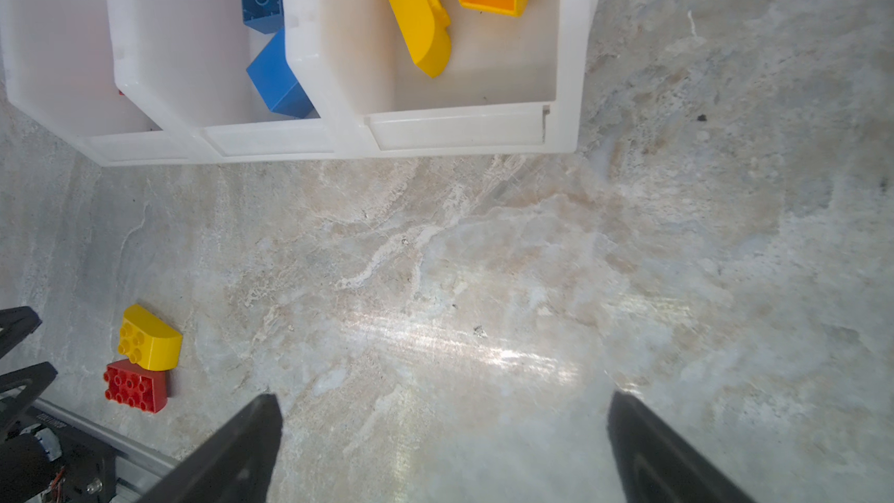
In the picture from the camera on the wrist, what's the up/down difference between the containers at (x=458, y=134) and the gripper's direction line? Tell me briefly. Approximately 4.0 cm up.
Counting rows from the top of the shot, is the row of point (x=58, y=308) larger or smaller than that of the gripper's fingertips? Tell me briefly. The row number is smaller for point (x=58, y=308).
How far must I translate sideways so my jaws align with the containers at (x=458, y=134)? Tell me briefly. Maybe 0.8 cm right.
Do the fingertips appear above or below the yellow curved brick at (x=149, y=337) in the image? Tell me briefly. In the image, the fingertips are below the yellow curved brick at (x=149, y=337).
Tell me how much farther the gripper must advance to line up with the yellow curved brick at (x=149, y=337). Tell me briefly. Estimated 16.8 cm.
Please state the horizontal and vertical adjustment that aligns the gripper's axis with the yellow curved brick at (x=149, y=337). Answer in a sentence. Aligning the claw with the yellow curved brick at (x=149, y=337) in the end effector's frame takes 25.4 cm left and 14.0 cm down.
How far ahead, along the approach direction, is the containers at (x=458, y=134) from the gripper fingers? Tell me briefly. Roughly 11.7 cm.
